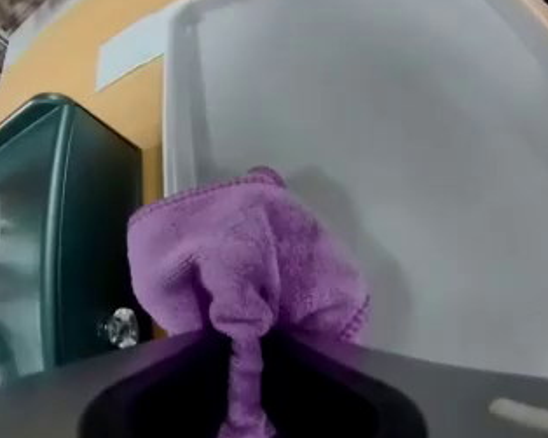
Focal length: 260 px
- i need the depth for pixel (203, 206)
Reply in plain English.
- Roughly 10.4 cm.
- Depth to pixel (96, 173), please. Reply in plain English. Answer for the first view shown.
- Close to 12.3 cm.
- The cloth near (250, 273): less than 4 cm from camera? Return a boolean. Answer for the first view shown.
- False
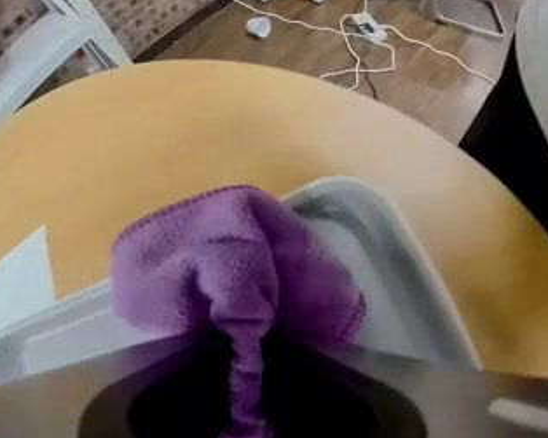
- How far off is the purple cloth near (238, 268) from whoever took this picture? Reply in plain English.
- Approximately 9.9 cm.
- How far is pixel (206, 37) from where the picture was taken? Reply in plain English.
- Approximately 115.6 cm.
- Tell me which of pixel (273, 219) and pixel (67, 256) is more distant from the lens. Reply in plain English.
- Pixel (67, 256) sits farther back.
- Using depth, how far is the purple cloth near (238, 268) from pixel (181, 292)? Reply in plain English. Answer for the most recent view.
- They're about 2.5 cm apart.
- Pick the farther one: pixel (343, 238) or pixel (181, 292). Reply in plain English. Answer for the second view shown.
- The more distant is pixel (343, 238).
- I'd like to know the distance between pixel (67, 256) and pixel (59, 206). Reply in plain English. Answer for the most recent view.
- Around 4.6 cm, point to point.
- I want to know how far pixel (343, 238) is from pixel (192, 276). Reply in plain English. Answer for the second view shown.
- ~7.4 cm
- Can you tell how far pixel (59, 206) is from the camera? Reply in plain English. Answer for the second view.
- That's 16.8 cm.
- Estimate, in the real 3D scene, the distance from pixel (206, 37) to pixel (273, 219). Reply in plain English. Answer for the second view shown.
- Best guess: 144.9 cm.
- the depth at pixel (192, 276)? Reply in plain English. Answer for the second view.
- It's 10.0 cm away.
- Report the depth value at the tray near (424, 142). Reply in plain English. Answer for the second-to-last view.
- I'd estimate 13.2 cm.
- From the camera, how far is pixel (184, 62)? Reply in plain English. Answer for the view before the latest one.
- Roughly 16.6 cm from the viewpoint.
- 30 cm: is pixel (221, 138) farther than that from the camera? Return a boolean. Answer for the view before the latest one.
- False
